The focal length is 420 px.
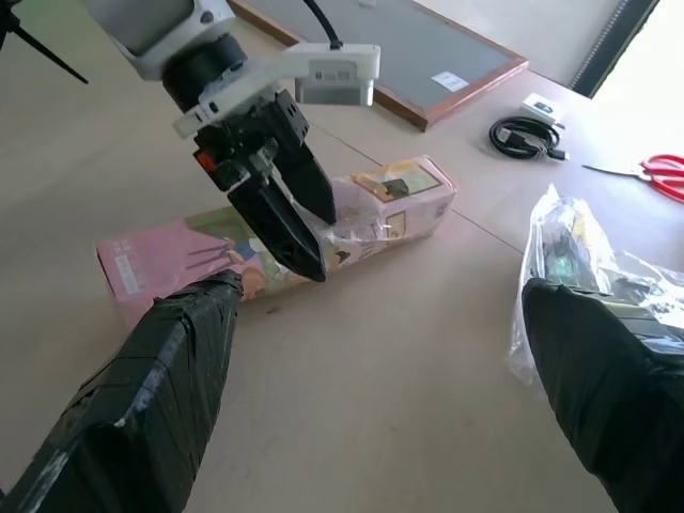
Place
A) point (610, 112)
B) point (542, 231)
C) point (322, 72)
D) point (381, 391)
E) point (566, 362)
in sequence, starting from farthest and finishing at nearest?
point (610, 112), point (542, 231), point (381, 391), point (322, 72), point (566, 362)

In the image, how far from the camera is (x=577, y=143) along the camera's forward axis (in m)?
0.48

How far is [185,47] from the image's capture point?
197 mm

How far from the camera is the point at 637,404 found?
0.06 m

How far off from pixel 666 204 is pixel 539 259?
0.803ft

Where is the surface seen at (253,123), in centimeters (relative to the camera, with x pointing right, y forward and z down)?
(-4.4, 22.1, -7.1)

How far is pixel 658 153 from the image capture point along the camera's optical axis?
48.0 centimetres

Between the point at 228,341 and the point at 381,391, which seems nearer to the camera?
the point at 228,341

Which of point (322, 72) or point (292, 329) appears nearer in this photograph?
point (322, 72)

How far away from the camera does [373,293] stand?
0.31 meters

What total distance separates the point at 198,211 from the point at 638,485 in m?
0.32

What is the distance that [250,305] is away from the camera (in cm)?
28.9

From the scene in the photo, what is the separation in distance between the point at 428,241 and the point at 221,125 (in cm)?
20.1

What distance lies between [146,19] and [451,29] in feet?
1.73

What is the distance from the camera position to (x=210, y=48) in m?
0.21

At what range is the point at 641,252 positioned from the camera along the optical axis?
37.5 cm

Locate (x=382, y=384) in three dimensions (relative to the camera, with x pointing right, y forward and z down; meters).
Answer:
(0.028, 0.267, 0.080)

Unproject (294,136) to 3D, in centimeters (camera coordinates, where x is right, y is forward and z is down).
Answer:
(-2.5, 23.8, -6.9)

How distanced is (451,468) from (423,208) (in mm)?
177

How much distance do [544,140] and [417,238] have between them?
227 millimetres

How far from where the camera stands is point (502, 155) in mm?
448

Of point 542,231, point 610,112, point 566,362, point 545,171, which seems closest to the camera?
point 566,362
